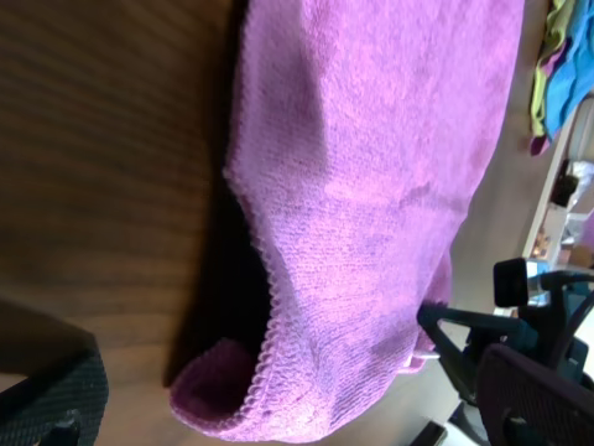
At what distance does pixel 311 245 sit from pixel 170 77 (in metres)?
0.084

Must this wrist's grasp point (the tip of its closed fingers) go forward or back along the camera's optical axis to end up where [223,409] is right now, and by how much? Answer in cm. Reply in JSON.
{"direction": "forward", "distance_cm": 1.8}

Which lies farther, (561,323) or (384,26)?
(561,323)

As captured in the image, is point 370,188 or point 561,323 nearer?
point 370,188

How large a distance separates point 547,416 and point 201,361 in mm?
90

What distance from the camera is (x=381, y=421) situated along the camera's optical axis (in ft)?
1.109

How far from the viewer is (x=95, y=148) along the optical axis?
81 mm

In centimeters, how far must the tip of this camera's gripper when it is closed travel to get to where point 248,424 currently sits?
1.9

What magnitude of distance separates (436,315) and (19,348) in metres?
0.287

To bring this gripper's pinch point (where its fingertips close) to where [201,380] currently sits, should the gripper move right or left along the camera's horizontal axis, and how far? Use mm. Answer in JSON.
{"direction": "left", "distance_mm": 25}

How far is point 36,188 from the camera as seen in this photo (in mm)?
74

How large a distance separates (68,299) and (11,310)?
0.011m

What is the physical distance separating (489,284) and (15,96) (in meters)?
0.712

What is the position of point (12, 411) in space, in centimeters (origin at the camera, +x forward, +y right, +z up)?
(6.5, -4.8, -3.2)

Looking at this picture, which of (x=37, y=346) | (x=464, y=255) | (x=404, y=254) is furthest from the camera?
(x=464, y=255)

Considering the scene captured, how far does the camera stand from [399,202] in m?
0.217

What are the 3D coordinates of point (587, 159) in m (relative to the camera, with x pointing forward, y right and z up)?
(1.165, 0.827, 0.182)

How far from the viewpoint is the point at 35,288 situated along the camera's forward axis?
7.9 cm

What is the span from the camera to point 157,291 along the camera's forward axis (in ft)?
0.345

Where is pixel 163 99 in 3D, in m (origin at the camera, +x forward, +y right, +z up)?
(0.091, -0.031, 0.028)

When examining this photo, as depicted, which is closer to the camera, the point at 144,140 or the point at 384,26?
the point at 144,140

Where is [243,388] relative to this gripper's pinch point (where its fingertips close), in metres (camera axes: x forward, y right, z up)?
(0.031, -0.013, -0.018)

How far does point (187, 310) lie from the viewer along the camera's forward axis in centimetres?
11.6

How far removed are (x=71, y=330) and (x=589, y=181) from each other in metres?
1.412

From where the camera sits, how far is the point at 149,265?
100mm

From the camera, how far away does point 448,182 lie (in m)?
0.281

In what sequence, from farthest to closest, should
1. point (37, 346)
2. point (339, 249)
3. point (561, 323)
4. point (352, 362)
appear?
1. point (561, 323)
2. point (352, 362)
3. point (339, 249)
4. point (37, 346)
